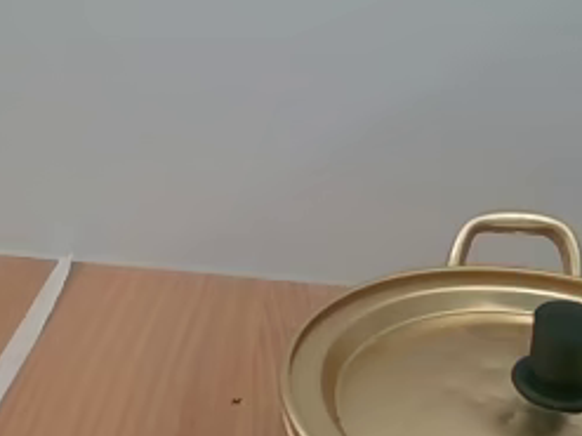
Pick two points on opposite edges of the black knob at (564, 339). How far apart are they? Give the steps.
Actual span ≈ 3.2 cm
Edge pixels: (553, 408), (570, 303)
Apparent span = sqrt((570 - 553)^2 + (408 - 303)^2) = 106 px
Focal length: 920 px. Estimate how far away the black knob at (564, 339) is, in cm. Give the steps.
Distance = focal length * actual span / apparent span = 920 * 3.2 / 106 = 27.8 cm
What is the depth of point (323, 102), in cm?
44.6
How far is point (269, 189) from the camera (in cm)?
47.1
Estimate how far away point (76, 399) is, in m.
0.392
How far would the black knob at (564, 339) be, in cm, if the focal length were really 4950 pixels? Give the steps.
Distance = focal length * actual span / apparent span = 4950 * 3.2 / 106 = 149.4 cm
